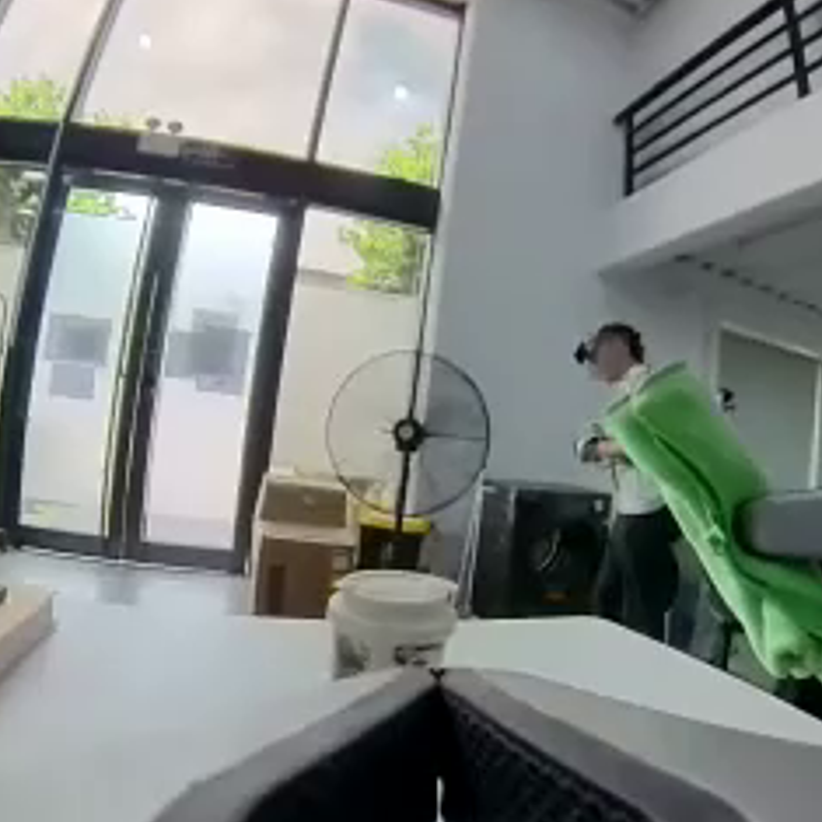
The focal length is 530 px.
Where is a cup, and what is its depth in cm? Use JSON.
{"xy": [393, 620], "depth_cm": 32.3}
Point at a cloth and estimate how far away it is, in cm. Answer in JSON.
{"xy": [729, 529], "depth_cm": 20.2}
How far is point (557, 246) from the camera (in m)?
3.561
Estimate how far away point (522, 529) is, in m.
2.635
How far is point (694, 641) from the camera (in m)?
3.070
